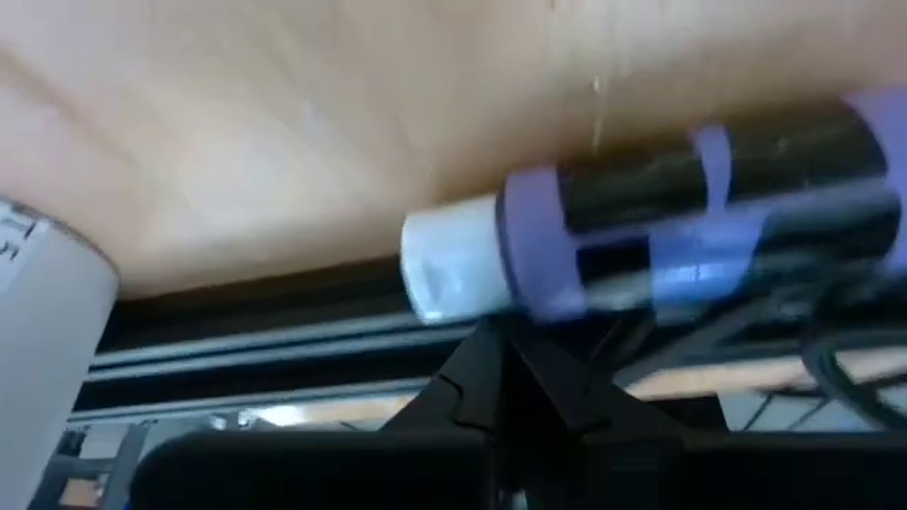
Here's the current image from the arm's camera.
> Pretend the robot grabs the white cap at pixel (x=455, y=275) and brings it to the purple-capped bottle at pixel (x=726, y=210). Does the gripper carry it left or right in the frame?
Right.
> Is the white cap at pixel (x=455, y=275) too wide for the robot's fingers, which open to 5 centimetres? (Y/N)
N.
